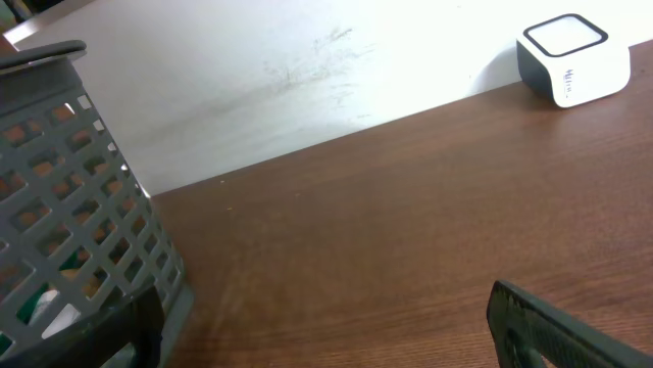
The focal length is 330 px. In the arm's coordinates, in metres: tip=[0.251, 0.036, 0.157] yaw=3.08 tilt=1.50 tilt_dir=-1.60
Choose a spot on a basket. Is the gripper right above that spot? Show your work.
Basket: pixel (72, 204)
Spot straight below the gripper: below the image
Offset right in the image: about -0.206 m
Offset up in the image: about 0.143 m
Image right, in the arm's axes = (cos(yaw), sin(yaw)) = (cos(3.08), sin(3.08)) = (-0.998, 0.062)
Image up, in the arm's axes = (-sin(yaw), cos(yaw)) = (-0.062, -0.998)
Move = offset right * image right + offset up * image up = -0.206 * (-0.998, 0.062) + 0.143 * (-0.062, -0.998) = (0.197, -0.155) m
New position = tip + move = (0.251, 0.036) + (0.197, -0.155) = (0.448, -0.119) m
Distance to move = sqrt(0.197^2 + (-0.155)^2) = 0.251 m
Lined up (within 0.02 m)? 0.251 >= 0.02, so no
